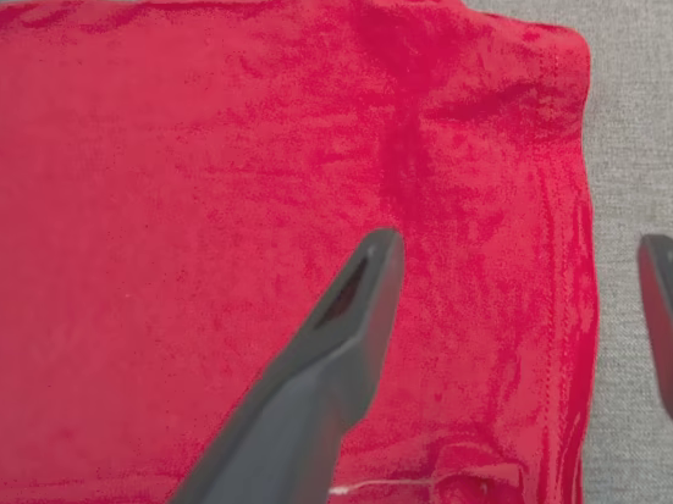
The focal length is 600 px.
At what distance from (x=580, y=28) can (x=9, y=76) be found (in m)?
0.221

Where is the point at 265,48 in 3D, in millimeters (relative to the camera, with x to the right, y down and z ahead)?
(-26, -77, 233)

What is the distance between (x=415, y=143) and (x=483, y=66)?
35mm

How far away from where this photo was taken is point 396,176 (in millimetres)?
205

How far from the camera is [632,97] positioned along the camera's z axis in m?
0.196

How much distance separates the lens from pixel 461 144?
7.81 inches

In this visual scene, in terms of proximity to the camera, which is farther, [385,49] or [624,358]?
[385,49]

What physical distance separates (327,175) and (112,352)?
84mm

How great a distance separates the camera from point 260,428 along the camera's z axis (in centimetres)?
7.6

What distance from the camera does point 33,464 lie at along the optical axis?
0.201 meters

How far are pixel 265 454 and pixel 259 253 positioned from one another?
0.448ft

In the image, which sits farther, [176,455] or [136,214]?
[136,214]

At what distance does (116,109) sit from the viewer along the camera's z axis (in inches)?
9.43

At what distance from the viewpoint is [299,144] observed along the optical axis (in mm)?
219

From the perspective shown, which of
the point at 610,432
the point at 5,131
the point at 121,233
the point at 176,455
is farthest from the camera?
the point at 5,131

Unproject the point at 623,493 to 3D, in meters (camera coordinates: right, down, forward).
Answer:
(0.079, 0.069, 0.161)

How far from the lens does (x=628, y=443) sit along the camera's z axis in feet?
0.538

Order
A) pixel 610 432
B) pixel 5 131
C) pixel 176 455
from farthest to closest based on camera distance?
pixel 5 131
pixel 176 455
pixel 610 432

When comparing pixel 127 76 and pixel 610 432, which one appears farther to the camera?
pixel 127 76

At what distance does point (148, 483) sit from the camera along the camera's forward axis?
0.192 meters

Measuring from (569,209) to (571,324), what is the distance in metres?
0.038

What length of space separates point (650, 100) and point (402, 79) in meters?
0.090

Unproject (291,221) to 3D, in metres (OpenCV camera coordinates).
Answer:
(-0.014, -0.010, 0.209)
